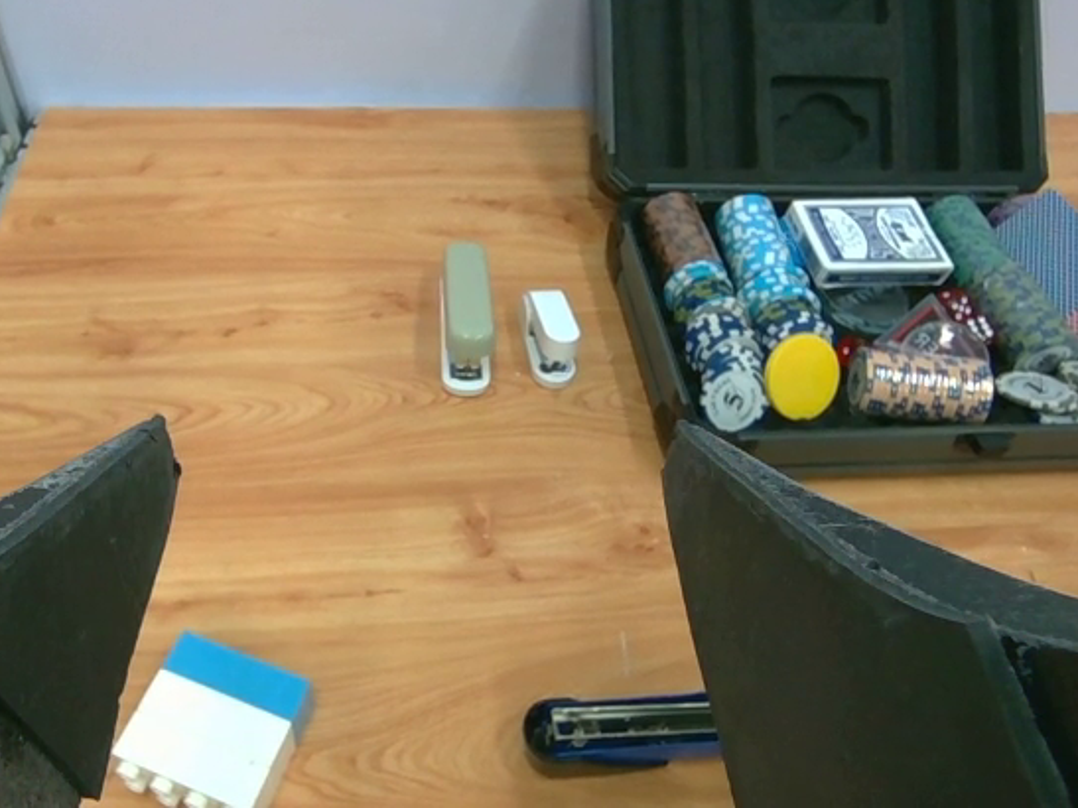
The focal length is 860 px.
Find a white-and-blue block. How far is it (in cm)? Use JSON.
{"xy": [205, 747], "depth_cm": 34.7}
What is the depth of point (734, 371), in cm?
48.1
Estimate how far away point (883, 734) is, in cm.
8.0
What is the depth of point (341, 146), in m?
0.695
